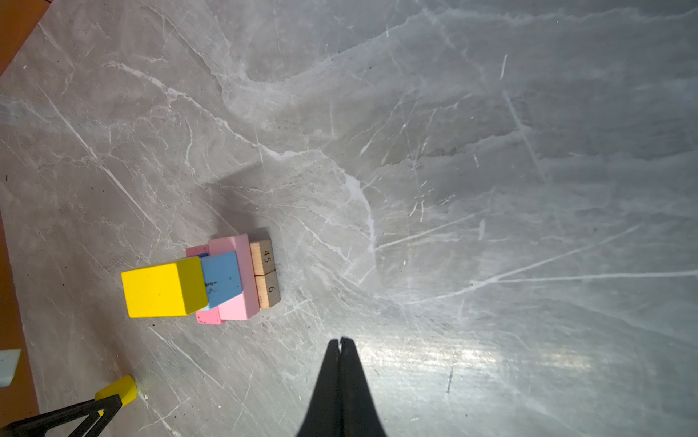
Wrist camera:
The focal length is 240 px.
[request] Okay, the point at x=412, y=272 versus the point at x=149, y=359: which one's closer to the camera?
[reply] The point at x=412, y=272
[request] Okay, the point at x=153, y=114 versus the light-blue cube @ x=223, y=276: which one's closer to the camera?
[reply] The light-blue cube @ x=223, y=276
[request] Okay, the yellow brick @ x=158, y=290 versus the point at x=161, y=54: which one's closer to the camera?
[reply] The yellow brick @ x=158, y=290
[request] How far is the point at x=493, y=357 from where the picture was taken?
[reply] Approximately 14.4 centimeters
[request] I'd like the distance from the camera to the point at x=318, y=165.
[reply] Approximately 18.3 centimeters
